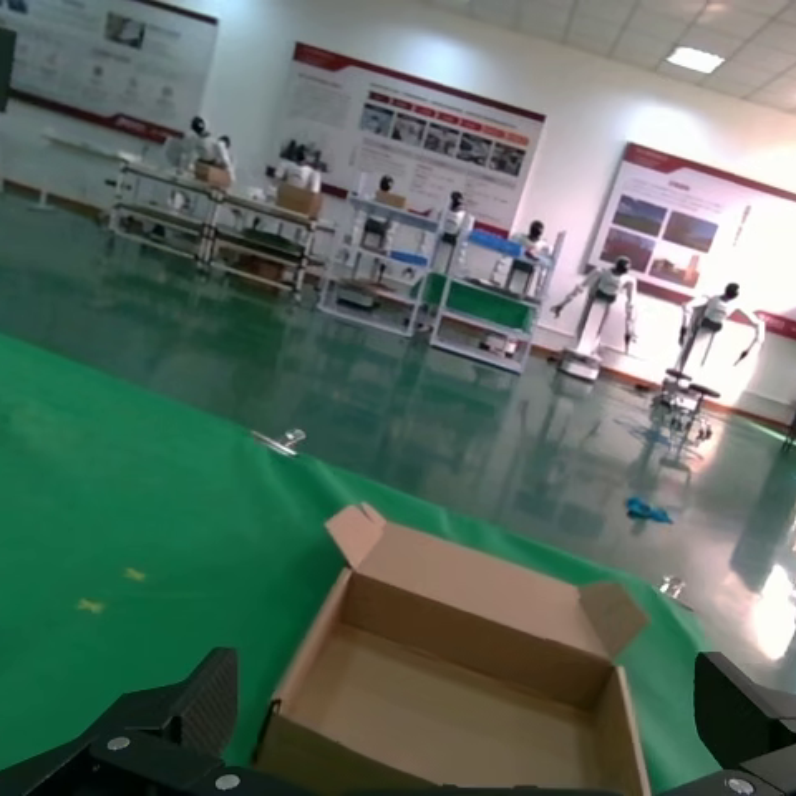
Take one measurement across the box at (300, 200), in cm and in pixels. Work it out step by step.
Real size ≈ 34.0 cm
Edge pixels: (277, 194), (320, 207)
Size in pixels = sqrt((320 - 277)^2 + (207 - 194)^2) = 45 px
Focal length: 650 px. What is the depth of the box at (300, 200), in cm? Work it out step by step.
Depth = focal length * real size / size in pixels = 650 * 34.0 / 45 = 491.1 cm
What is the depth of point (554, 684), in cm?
53.3
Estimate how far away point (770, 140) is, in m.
5.350
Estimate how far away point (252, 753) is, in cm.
39.6
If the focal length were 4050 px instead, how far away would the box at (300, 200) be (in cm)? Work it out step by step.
Depth = focal length * real size / size in pixels = 4050 * 34.0 / 45 = 3060.0 cm
